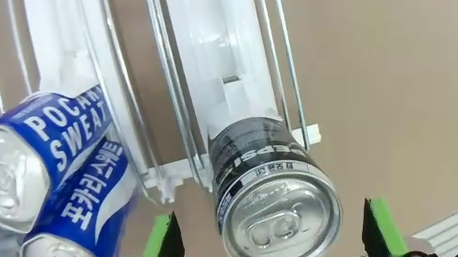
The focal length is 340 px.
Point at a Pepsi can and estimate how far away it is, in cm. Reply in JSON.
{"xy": [270, 193], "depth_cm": 13.6}
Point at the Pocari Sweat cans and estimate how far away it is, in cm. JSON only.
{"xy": [47, 151], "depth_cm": 12.6}
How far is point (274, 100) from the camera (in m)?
0.27
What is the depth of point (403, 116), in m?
0.31
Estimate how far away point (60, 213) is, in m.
0.14
